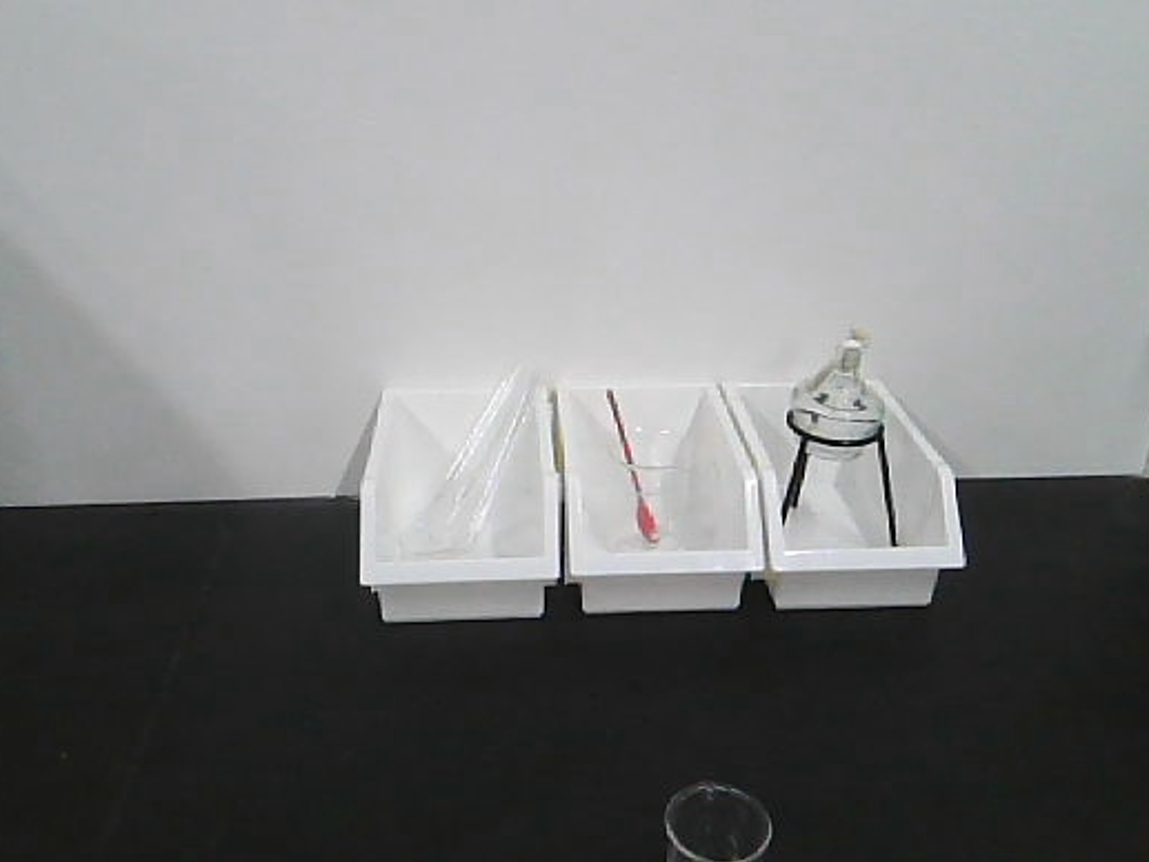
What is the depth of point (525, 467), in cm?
105.4
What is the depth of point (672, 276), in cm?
99.9
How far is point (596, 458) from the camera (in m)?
1.058
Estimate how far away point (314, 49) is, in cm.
90.3
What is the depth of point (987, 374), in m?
1.068
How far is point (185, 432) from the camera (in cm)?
103.6
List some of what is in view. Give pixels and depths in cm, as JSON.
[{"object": "clear glass tubes", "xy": [470, 456], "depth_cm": 102.7}, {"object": "small beaker in bin", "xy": [650, 492], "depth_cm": 101.2}, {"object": "glass alcohol lamp", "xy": [838, 394], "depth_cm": 91.6}, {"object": "red glass dropper", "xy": [645, 514], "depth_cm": 98.8}, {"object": "black metal tripod stand", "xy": [794, 485], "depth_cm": 105.6}]
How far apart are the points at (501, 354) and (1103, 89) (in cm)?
58.3
